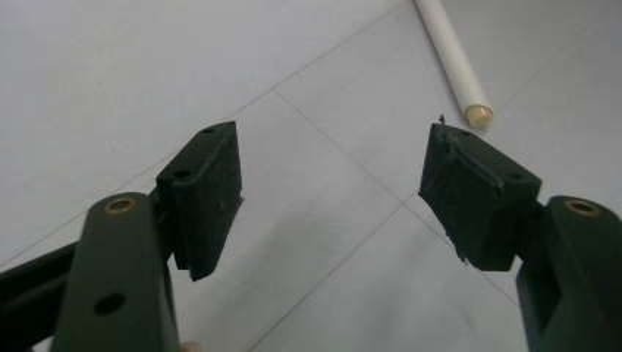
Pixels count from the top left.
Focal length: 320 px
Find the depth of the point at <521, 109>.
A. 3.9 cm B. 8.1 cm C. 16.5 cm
C.
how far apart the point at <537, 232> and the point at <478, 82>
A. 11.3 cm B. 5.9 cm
A.
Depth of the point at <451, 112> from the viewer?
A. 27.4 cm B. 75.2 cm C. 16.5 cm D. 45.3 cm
C.
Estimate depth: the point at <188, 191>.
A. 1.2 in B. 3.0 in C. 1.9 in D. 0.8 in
B.
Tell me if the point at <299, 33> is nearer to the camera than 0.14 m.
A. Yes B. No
B.
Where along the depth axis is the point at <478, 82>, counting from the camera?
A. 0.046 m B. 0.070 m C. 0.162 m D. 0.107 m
C.
